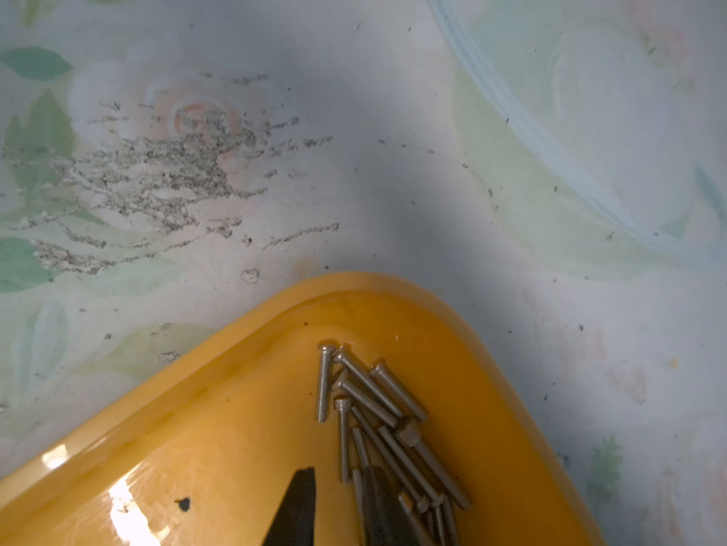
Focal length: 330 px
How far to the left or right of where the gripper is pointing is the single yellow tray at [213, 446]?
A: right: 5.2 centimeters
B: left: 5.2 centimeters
B
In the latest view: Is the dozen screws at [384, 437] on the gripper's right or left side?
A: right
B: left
A
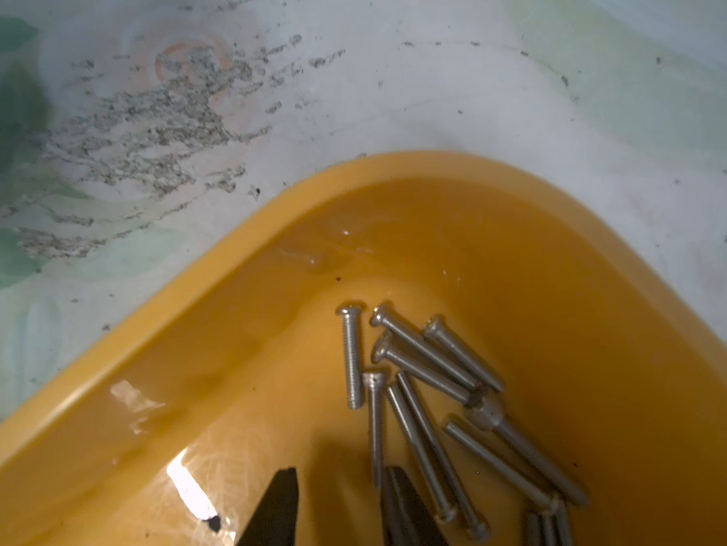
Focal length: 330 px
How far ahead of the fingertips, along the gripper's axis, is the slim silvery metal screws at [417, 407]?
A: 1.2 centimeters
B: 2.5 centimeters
B
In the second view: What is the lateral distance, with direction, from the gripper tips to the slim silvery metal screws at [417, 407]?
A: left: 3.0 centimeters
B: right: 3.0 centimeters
B
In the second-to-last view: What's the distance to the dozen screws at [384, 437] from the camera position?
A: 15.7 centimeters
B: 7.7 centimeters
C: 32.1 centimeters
A
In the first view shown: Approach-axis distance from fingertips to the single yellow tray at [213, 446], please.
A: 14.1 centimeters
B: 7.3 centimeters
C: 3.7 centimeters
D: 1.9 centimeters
C
